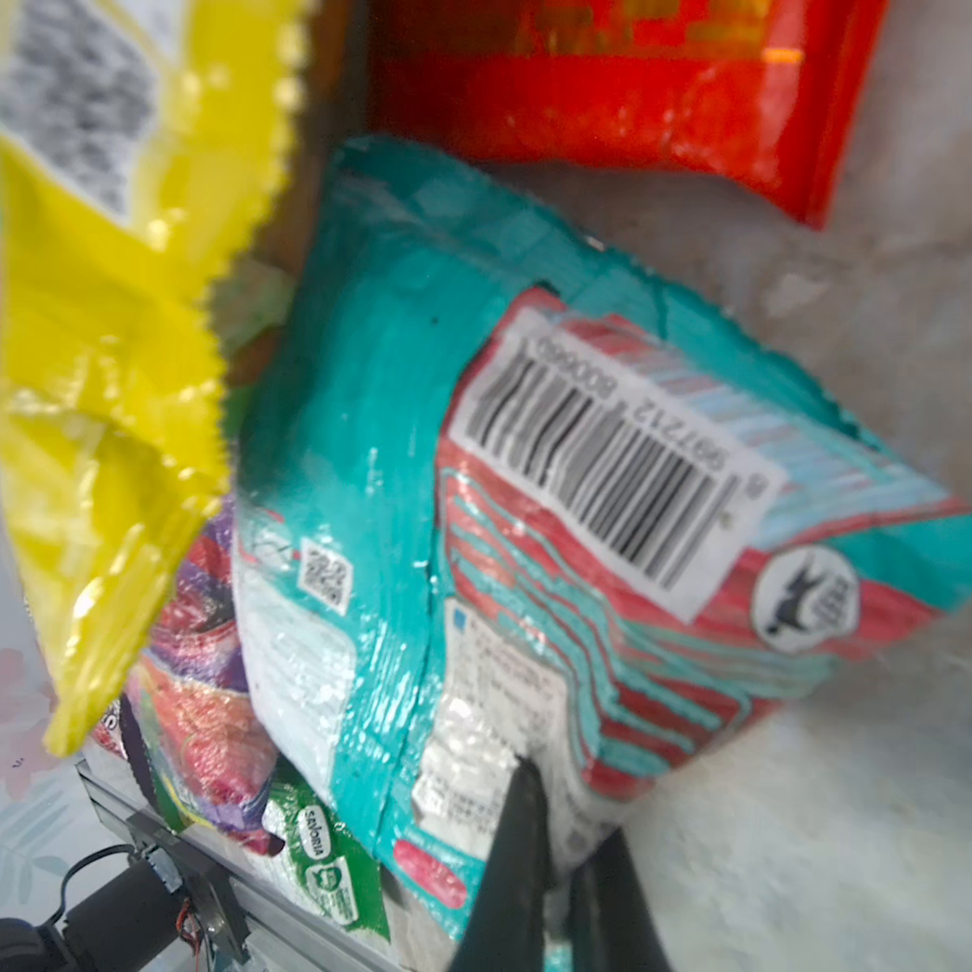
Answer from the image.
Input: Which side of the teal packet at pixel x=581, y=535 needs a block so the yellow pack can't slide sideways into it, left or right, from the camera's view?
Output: left
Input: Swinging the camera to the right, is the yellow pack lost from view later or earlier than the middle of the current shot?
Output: earlier
